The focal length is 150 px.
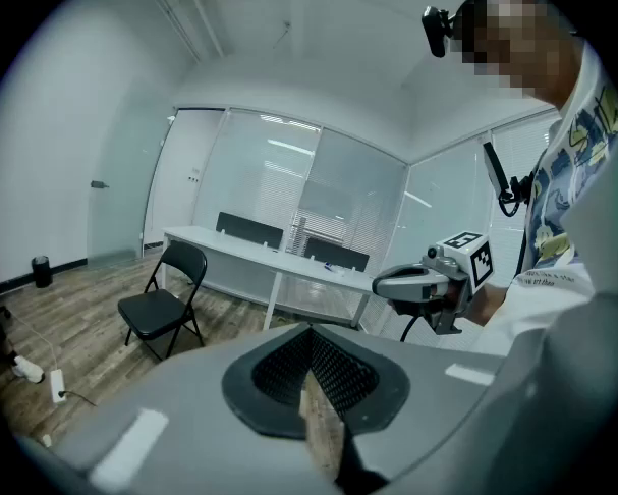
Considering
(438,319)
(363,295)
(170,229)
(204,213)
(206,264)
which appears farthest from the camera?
(363,295)

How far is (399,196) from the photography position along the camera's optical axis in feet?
6.06

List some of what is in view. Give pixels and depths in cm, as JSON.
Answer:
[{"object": "glazed wall", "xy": [350, 197], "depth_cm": 179.0}]

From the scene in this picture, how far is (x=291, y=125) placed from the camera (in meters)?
1.60

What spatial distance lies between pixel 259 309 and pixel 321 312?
0.82 m

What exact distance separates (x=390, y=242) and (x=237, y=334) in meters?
2.06

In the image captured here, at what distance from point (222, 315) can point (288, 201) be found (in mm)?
1459

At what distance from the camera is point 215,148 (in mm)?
1561

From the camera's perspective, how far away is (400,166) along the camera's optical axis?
5.878ft

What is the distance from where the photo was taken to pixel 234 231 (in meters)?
1.69

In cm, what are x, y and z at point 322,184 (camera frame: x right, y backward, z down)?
(15.6, -174.1, -74.2)

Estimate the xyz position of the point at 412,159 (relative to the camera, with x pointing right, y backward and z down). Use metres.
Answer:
(1.398, -1.686, -1.196)

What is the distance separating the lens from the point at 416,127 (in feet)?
5.44

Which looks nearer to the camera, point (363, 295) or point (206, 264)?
point (206, 264)

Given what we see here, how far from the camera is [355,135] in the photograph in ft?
5.48

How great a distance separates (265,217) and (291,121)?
4.123 feet

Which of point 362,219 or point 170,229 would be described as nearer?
point 170,229

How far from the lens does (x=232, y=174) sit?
1.63 meters
